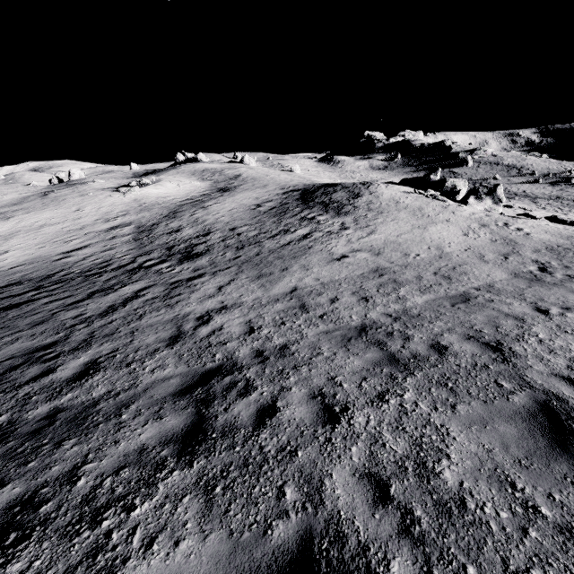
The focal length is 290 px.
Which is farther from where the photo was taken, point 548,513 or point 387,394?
point 387,394

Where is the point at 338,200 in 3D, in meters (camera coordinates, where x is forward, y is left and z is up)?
(27.36, -4.92, 8.25)

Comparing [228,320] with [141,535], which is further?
[228,320]

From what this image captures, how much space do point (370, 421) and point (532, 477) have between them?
1.88m

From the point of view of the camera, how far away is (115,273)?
51.8ft

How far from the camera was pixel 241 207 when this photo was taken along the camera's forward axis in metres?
30.1

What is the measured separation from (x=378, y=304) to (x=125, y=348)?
7.67 meters

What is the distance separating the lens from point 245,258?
53.5 ft

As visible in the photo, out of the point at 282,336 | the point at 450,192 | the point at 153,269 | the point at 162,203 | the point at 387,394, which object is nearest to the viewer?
the point at 387,394

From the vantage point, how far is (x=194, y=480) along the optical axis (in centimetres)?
362

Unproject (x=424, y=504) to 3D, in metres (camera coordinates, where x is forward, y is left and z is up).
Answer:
(3.06, -1.47, -2.32)

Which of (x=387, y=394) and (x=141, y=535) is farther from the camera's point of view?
(x=387, y=394)

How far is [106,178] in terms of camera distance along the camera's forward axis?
6412 centimetres

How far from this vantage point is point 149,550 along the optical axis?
9.31 ft

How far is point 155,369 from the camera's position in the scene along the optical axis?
670cm

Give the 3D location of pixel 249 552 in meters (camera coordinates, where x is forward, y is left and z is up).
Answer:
(2.75, 0.36, -2.54)

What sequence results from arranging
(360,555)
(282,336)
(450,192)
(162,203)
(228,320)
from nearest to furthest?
1. (360,555)
2. (282,336)
3. (228,320)
4. (450,192)
5. (162,203)

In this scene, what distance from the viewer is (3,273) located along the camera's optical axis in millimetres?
17797

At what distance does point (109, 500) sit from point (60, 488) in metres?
0.78

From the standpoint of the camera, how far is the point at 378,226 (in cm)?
1977

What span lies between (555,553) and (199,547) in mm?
3269

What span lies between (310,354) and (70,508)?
464 centimetres

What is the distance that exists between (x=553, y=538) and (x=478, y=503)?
0.59m
